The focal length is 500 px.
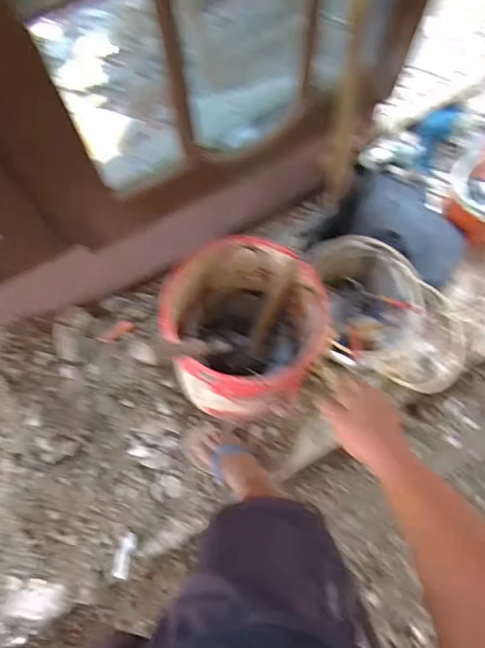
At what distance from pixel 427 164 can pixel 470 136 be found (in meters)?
0.13

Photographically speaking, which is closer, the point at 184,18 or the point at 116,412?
the point at 116,412

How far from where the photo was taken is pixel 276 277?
1064mm

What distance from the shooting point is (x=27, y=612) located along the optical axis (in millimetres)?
1193

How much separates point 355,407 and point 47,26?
1.60m

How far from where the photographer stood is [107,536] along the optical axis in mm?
1222

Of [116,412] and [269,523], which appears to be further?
[116,412]

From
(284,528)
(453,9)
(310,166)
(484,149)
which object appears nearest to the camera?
(284,528)

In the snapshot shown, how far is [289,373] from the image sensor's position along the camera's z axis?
103.1 cm

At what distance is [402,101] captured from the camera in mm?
1447

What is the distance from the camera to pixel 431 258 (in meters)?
1.33

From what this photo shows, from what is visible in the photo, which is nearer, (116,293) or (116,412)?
(116,412)

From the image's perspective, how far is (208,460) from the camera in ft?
4.03

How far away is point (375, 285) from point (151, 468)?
2.313 ft

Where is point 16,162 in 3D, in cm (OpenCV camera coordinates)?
(-34.1, -24.4, 75.9)

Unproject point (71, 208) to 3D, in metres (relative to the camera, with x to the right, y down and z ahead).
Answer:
(-0.309, -0.208, 0.908)

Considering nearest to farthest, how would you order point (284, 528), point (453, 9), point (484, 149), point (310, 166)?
point (284, 528) → point (310, 166) → point (484, 149) → point (453, 9)

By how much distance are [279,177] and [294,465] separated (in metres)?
0.71

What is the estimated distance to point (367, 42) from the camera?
2.752 ft

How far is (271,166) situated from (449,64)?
80.0 centimetres

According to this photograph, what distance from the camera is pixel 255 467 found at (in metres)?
1.21

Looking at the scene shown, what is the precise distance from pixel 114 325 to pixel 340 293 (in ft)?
1.94

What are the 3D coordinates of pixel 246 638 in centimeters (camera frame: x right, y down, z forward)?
(0.4, 29.0, 46.3)
